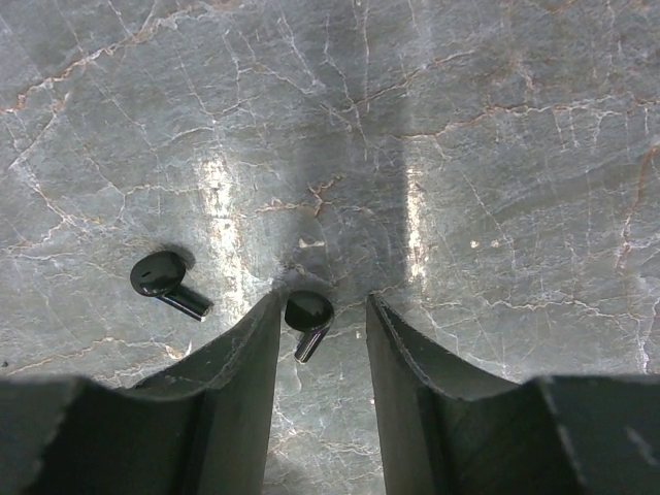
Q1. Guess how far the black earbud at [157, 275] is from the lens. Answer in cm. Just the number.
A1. 14.1

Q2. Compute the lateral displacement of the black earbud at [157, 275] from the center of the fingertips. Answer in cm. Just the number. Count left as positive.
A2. +5.8

